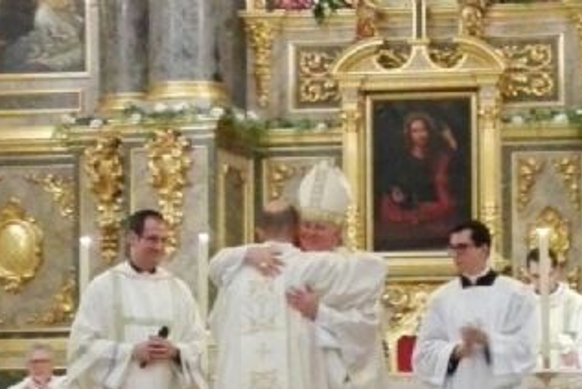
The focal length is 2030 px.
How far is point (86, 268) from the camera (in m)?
10.000
